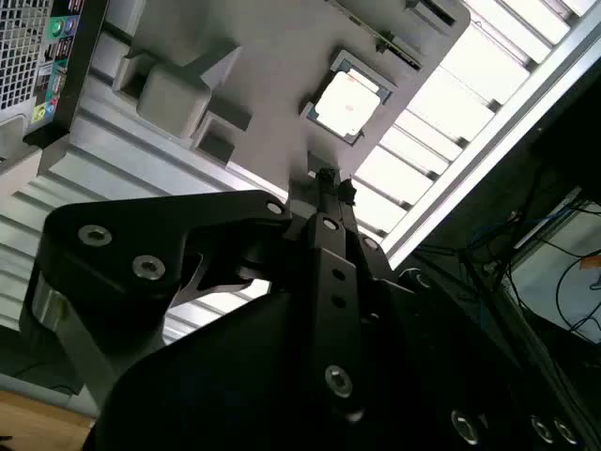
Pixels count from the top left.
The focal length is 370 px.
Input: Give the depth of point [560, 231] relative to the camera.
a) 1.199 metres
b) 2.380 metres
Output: a
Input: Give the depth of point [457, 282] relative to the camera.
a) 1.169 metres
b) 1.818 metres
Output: a
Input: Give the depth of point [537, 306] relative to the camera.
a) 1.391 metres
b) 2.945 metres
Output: a
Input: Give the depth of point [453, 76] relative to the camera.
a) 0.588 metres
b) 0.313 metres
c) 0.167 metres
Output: b
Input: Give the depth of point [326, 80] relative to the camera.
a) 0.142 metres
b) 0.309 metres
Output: b
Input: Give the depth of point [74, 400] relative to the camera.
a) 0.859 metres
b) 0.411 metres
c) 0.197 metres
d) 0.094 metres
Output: a
